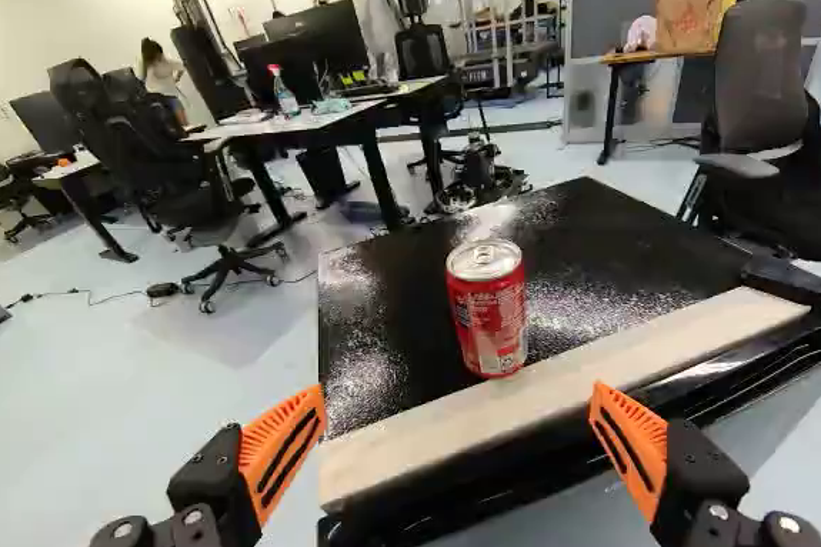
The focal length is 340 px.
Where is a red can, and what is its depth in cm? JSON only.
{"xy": [487, 283], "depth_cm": 22.5}
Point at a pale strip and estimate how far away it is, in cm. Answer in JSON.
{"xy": [423, 436], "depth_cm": 25.3}
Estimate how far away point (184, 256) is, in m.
2.687
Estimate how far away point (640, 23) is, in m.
2.339
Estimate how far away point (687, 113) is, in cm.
280.1
